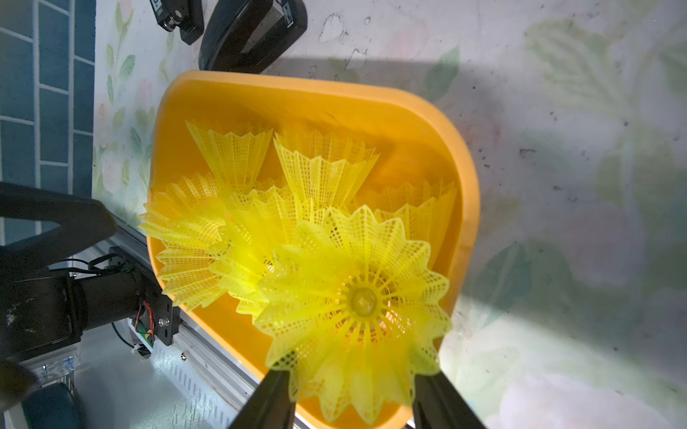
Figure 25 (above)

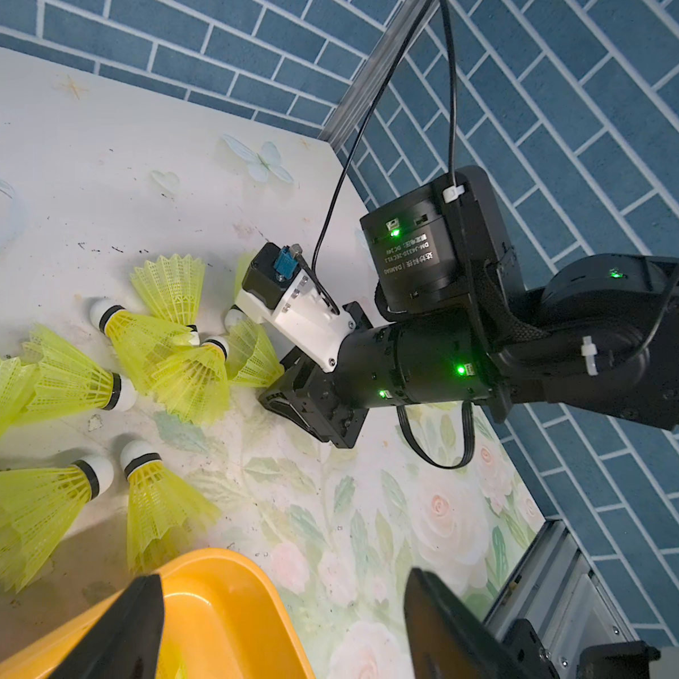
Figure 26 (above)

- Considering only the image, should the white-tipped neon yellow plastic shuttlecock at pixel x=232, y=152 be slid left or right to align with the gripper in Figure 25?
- Right.
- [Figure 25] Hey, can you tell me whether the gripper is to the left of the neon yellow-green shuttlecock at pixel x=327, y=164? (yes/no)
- No.
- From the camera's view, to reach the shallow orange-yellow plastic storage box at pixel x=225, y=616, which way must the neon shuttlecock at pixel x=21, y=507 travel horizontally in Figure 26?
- Right.
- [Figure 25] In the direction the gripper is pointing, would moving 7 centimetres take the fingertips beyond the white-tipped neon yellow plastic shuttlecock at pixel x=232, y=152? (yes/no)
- No.
